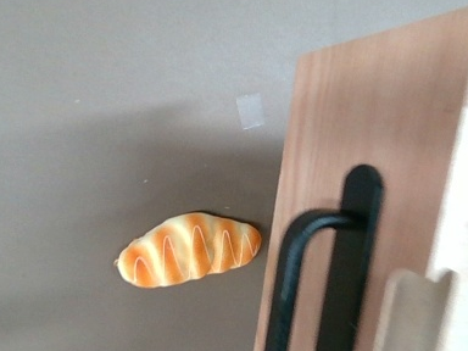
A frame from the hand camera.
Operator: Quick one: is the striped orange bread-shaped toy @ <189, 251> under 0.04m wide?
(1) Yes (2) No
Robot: (2) No
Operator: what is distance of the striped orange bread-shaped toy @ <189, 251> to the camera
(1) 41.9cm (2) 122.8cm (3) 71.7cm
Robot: (1) 41.9cm
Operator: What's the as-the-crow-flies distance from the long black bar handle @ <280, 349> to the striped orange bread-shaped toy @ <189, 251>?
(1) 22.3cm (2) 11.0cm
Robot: (1) 22.3cm
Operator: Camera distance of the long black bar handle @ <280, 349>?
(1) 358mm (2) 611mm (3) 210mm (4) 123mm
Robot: (3) 210mm
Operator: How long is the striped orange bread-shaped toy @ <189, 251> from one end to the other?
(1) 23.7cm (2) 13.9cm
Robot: (2) 13.9cm
